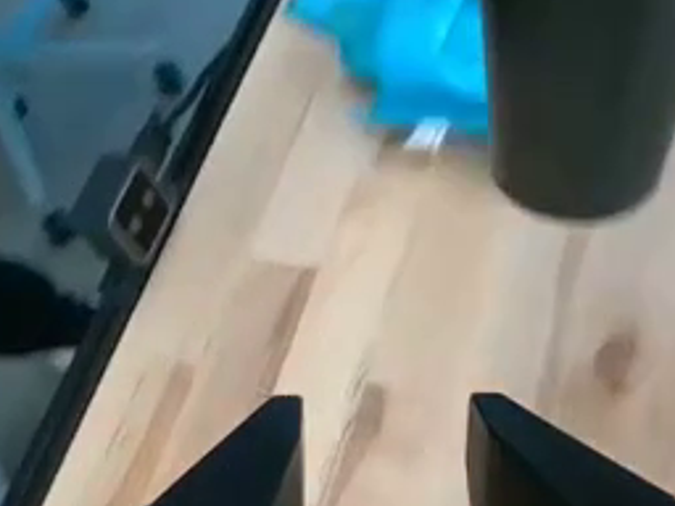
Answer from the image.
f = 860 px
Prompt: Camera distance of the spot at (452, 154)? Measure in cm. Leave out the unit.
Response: 48.4

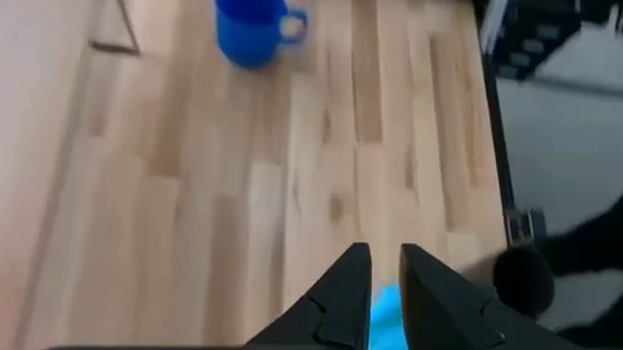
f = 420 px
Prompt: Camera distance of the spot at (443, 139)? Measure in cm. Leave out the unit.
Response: 62.3

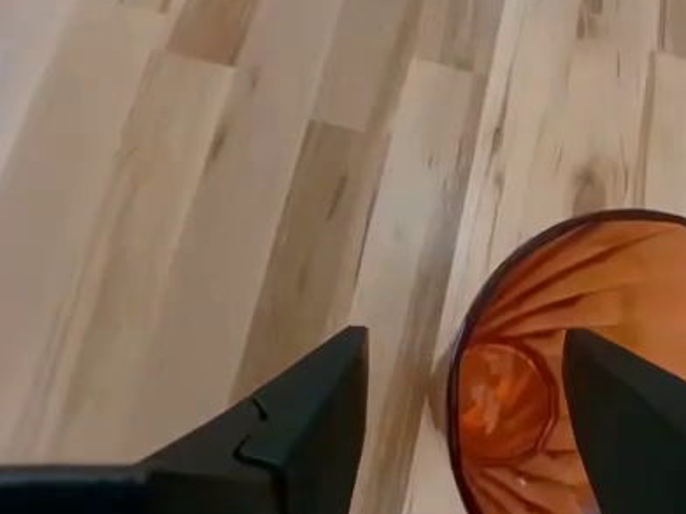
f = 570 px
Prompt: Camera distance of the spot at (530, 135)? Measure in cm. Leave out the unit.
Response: 30.4

